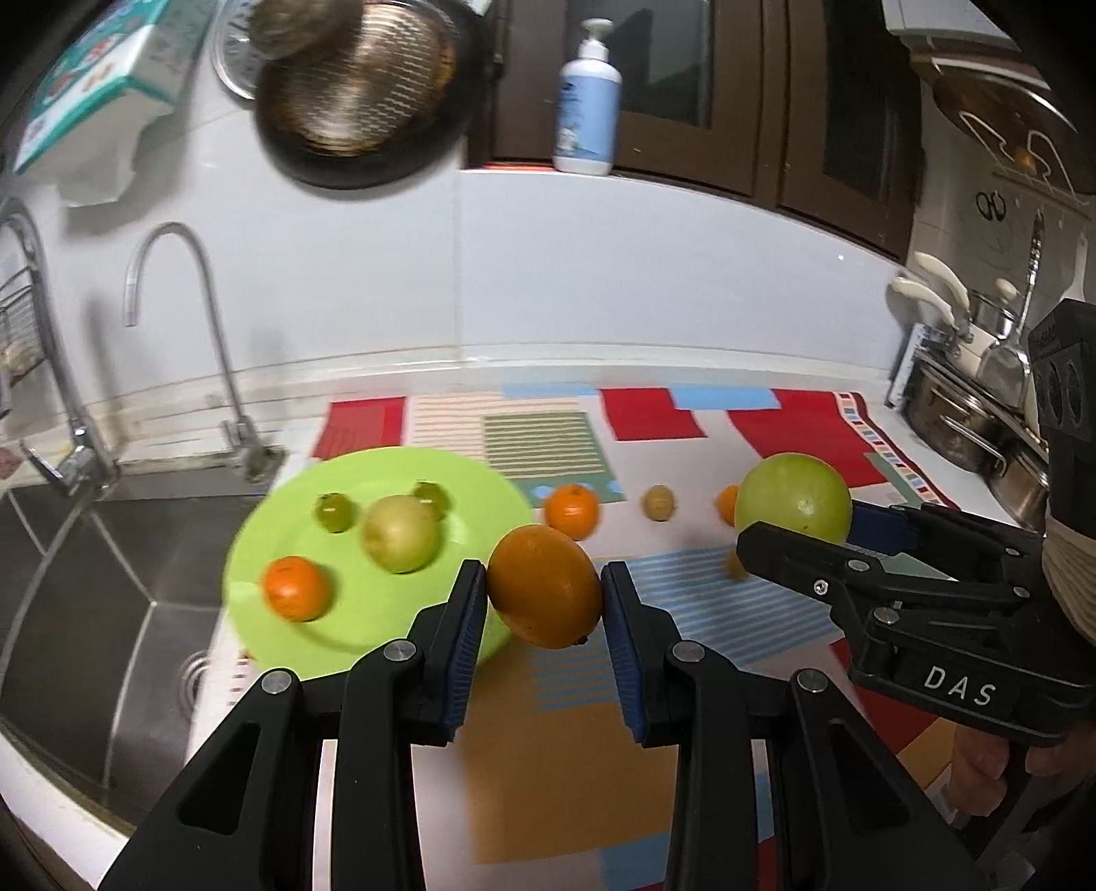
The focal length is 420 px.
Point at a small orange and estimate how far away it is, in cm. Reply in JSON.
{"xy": [573, 508], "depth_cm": 28.3}
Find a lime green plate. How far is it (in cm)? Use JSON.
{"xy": [375, 607], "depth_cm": 23.4}
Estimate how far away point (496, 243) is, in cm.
37.0
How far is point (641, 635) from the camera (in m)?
0.08
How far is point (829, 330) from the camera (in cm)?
48.7
